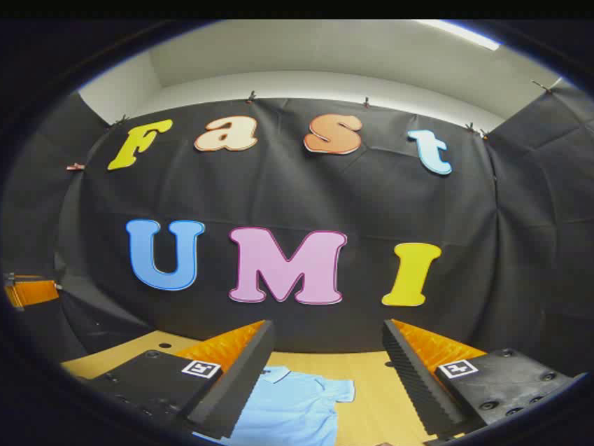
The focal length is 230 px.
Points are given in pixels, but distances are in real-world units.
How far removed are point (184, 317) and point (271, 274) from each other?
39.2cm

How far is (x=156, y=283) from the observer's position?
2.134 ft

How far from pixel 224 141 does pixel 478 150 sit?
105.4cm

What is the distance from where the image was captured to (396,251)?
0.65m

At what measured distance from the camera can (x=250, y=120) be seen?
0.71 m

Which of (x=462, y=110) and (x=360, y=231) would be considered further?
(x=462, y=110)

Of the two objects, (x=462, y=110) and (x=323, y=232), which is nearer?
(x=323, y=232)

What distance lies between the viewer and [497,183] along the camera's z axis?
0.63m

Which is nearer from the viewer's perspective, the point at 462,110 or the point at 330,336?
the point at 330,336

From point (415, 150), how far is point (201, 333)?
109.4 centimetres

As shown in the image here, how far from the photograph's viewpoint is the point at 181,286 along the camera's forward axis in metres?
0.66

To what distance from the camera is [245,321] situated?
654 millimetres

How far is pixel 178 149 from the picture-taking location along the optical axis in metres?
0.70

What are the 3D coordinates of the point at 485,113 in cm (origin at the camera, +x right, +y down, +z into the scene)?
(166.2, -120.1, 121.5)

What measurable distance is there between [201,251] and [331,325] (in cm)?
51.2

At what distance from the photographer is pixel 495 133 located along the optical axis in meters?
0.61

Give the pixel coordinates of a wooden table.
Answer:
(369, 398)

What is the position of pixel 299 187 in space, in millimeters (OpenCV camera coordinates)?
(7, -123, 662)
